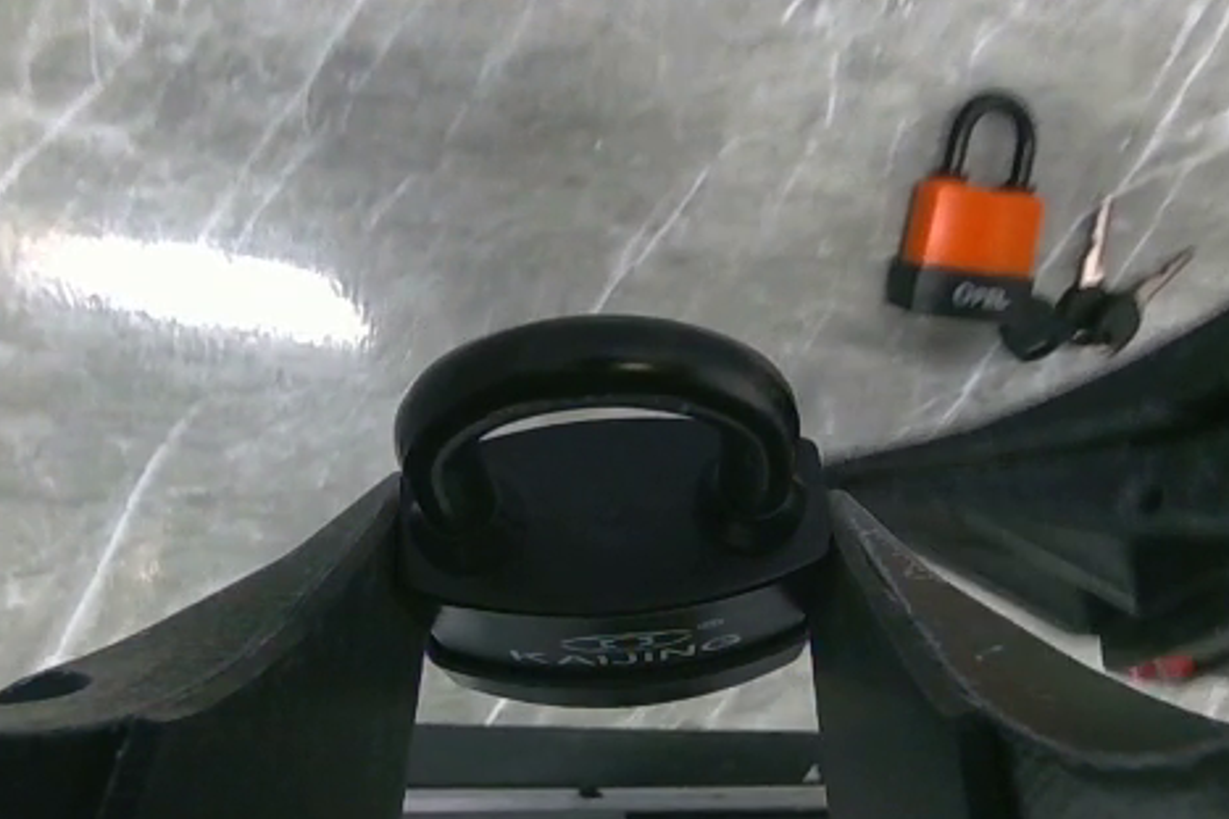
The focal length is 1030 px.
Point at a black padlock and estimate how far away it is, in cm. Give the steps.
Position in the image: (614, 559)
Edge pixels: (400, 522), (821, 499)
Size in pixels = sqrt((821 - 400)^2 + (522 - 499)^2) = 422 px
Physical size ≈ 5.2 cm
Depth = focal length * physical size / size in pixels = 1030 * 5.2 / 422 = 12.7 cm
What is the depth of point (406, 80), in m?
0.28
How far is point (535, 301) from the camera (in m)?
0.31
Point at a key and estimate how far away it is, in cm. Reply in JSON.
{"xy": [1117, 322], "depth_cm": 36.8}
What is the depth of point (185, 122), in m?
0.27
